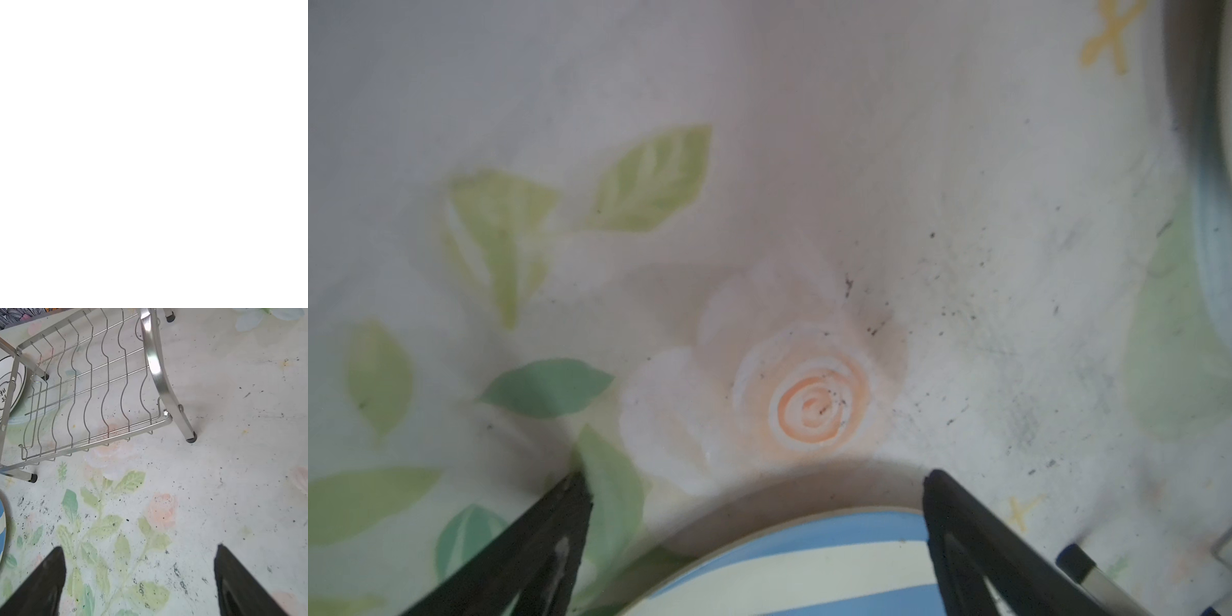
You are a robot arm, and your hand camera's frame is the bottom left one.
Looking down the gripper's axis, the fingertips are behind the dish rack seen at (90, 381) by 15.0 in.
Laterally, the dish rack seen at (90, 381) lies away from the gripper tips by 3.8 in to the left.
